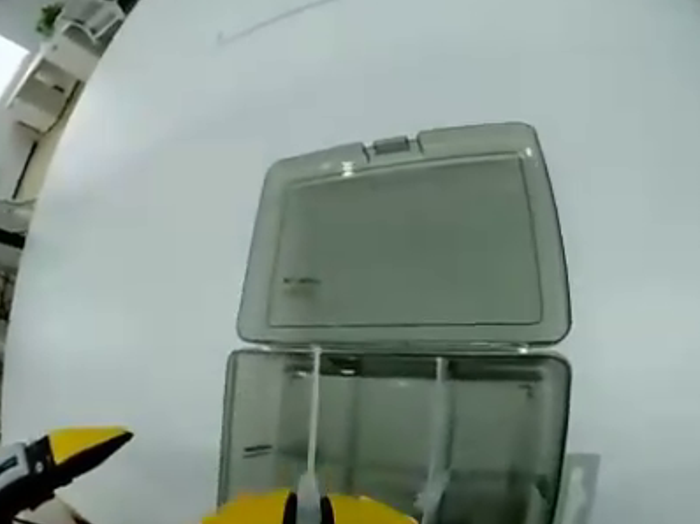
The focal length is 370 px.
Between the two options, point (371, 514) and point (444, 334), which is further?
point (444, 334)

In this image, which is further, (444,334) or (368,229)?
(368,229)

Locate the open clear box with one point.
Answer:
(505, 480)

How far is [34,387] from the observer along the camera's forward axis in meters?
0.36

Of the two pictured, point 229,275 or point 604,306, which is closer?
point 604,306

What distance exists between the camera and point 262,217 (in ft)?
0.73

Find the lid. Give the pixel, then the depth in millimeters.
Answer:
[396, 241], 193 millimeters

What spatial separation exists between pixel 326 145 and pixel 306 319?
13.8 cm

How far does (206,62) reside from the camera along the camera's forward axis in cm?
39.5

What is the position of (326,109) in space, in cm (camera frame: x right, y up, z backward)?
(-1.6, 12.1, -27.8)

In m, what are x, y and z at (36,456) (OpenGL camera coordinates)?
(-0.168, -0.097, -0.125)

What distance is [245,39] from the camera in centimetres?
37.6

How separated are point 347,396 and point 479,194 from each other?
13.1 centimetres

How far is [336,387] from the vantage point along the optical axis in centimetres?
20.1

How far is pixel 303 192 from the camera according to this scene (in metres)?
0.23

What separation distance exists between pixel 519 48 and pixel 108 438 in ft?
1.21

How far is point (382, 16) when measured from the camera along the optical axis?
0.30 meters

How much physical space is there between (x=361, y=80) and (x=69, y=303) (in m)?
0.41

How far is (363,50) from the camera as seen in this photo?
28.8cm
